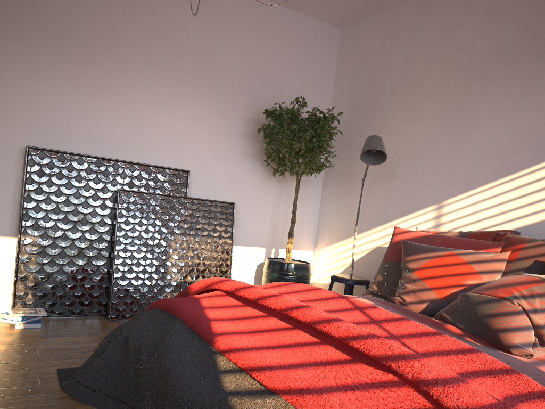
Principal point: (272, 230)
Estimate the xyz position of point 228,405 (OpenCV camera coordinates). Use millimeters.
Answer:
(-131, 522, 1405)

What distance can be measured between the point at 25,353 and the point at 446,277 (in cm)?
242

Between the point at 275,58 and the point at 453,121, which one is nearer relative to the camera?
the point at 453,121

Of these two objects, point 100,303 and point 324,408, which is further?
point 100,303

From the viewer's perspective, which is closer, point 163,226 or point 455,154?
point 455,154

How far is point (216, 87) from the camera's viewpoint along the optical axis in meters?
4.18

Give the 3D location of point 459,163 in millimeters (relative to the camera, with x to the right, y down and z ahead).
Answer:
(1388, -500, 3507)

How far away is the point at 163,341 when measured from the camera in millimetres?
1925

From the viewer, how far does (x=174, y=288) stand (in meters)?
3.88

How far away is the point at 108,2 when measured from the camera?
365cm

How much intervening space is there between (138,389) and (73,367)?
0.75 meters

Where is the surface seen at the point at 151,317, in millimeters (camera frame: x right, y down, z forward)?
(-566, 408, 2204)

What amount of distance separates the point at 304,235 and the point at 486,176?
1.98 metres

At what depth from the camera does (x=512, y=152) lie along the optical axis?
3157 millimetres

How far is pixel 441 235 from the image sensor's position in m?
3.04

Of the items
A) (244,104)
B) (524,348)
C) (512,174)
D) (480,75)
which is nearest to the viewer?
(524,348)

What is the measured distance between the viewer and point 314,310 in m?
1.64

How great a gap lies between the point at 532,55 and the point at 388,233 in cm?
168

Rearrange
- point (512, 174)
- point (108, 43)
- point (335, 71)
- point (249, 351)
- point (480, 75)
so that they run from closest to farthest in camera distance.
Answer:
point (249, 351) < point (512, 174) < point (480, 75) < point (108, 43) < point (335, 71)

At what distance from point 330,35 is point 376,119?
114 cm

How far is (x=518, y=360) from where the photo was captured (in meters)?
1.76

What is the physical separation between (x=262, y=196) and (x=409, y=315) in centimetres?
241

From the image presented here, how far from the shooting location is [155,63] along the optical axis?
389 centimetres
